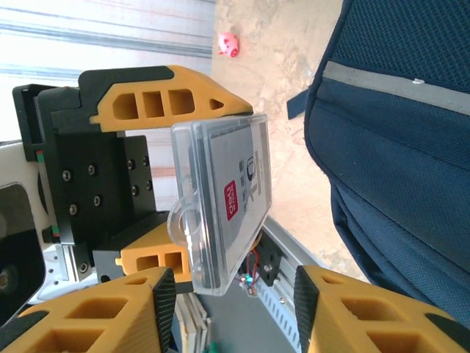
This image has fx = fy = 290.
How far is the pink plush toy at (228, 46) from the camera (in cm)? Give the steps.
True span ≈ 3.9 cm
Edge pixels: (228, 32), (228, 55)
Span in the image = 55 − 32 = 23 px
Distance = focal length × true span ÷ span in the image = 290 × 3.9 ÷ 23 = 49.2 cm
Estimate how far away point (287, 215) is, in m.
0.402
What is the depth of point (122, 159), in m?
0.166
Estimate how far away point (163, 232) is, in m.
0.151
